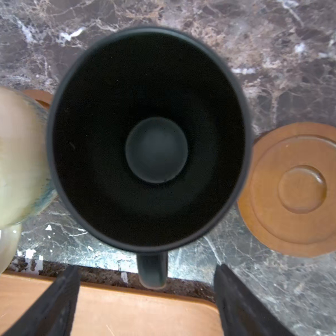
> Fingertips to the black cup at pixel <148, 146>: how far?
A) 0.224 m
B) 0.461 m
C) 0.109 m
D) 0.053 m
C
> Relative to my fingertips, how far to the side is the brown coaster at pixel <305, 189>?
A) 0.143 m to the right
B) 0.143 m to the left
A
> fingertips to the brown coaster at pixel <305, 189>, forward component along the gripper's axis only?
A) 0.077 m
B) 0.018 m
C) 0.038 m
A
